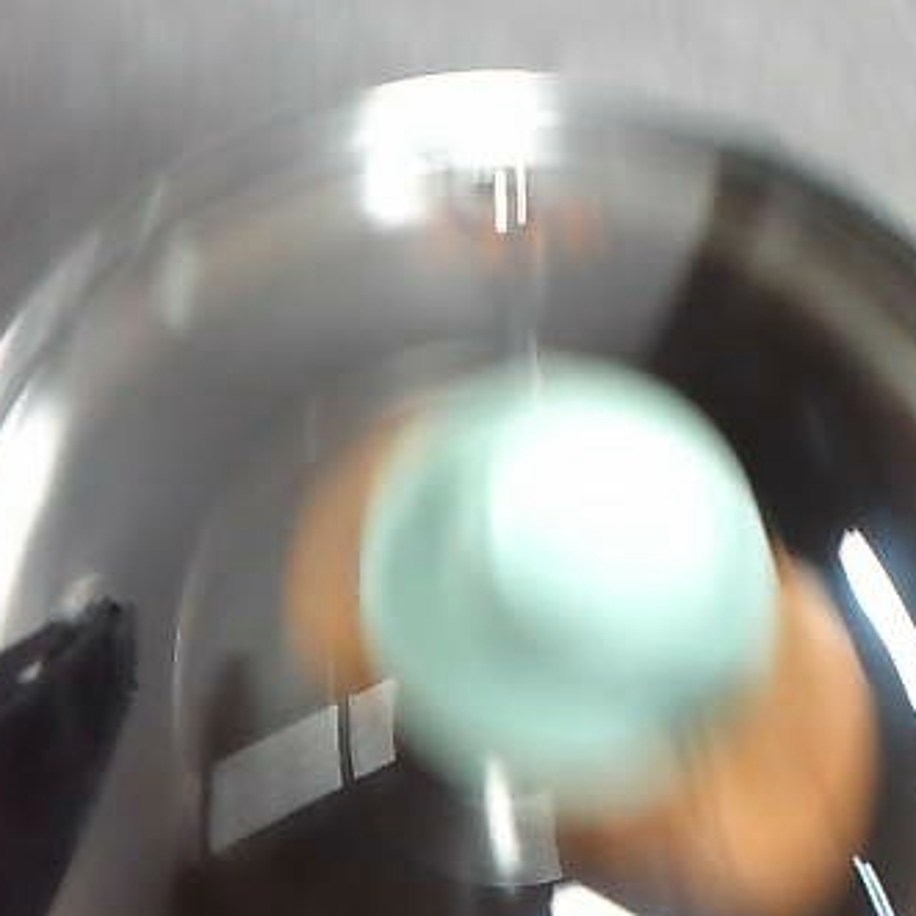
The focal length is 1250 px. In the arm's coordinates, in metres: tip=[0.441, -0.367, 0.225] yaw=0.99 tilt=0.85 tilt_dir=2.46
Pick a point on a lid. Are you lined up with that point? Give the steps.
Lid: pixel (197, 399)
Going straight down, the gripper lands at: (610, 636)
Offset right in the image ≈ -0.054 m
Offset up in the image ≈ 0.044 m
Image right, in the arm's axes = (cos(yaw), sin(yaw)) = (cos(0.99), sin(0.99)) = (0.549, 0.836)
Image up, in the arm's axes = (-sin(yaw), cos(yaw)) = (-0.836, 0.549)
Move = offset right × image right + offset up × image up = -0.054 × (0.549, 0.836) + 0.044 × (-0.836, 0.549) = (-0.066, -0.021) m
Goal = tip + move = (0.441, -0.367) + (-0.066, -0.021) = (0.375, -0.388) m
Distance to move = √((-0.066)² + (-0.021)²) = 0.069 m
Lined up (within 0.02 m)? 0.069 ≥ 0.02, so no
